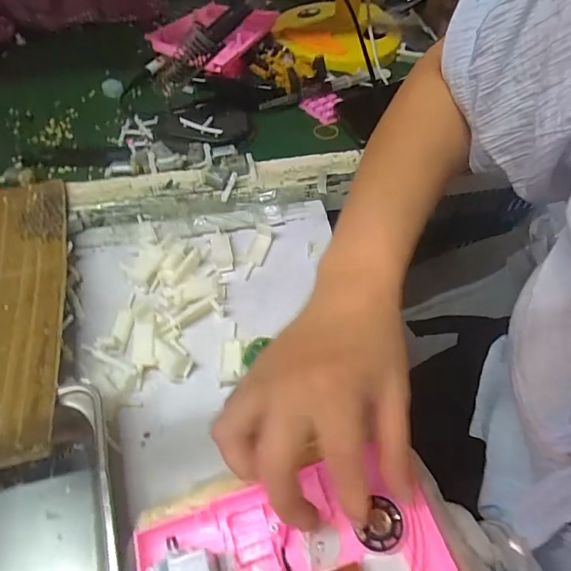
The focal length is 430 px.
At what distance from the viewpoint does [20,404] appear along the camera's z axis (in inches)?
11.39

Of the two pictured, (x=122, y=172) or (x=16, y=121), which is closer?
(x=122, y=172)

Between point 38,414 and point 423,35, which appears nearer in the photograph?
point 38,414

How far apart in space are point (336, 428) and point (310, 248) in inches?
9.27

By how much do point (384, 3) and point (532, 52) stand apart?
1.871 feet

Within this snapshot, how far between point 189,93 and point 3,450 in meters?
0.48

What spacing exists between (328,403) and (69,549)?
19.9 centimetres

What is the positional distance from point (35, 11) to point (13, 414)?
670 millimetres

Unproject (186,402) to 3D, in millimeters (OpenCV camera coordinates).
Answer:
(-76, 90, 334)

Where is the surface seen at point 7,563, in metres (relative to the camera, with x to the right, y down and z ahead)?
(-0.172, 0.172, 0.269)

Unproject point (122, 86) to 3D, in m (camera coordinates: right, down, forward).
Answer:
(-0.217, -0.266, 0.580)

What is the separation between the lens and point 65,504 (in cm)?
28.7

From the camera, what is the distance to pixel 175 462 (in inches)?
12.13

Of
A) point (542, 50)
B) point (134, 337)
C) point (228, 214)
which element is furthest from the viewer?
point (228, 214)

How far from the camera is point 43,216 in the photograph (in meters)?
0.41

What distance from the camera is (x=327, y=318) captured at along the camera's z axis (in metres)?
0.24

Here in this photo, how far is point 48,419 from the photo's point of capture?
0.28 m

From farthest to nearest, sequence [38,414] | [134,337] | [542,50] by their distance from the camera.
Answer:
[134,337] > [38,414] > [542,50]

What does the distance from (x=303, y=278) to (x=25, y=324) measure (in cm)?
23.1

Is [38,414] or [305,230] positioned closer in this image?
[38,414]

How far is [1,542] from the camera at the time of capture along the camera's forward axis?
27.6cm

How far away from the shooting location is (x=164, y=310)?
0.38 meters

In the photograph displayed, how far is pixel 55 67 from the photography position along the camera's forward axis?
25.89 inches
